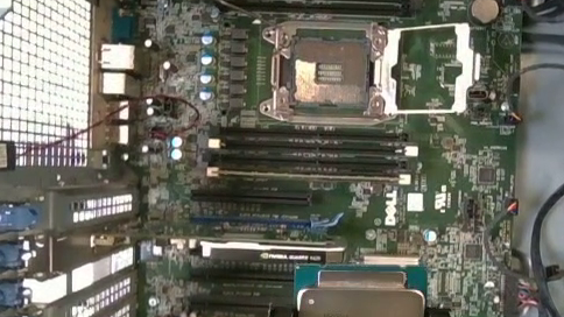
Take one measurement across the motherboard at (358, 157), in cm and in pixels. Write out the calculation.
True span ≈ 28.8 cm
Edge pixels: (136, 155), (514, 159)
Apparent span = √((514 - 136)² + (159 - 155)²) = 378 px
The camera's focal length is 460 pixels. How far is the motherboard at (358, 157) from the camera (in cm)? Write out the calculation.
Depth = focal length × true span / apparent span = 460 × 28.8 / 378 = 35.0 cm
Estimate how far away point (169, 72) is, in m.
0.348
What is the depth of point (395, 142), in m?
0.348
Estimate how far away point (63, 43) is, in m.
0.282
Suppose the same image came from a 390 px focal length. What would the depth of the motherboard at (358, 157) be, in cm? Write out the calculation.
Depth = focal length × true span / apparent span = 390 × 28.8 / 378 = 29.7 cm
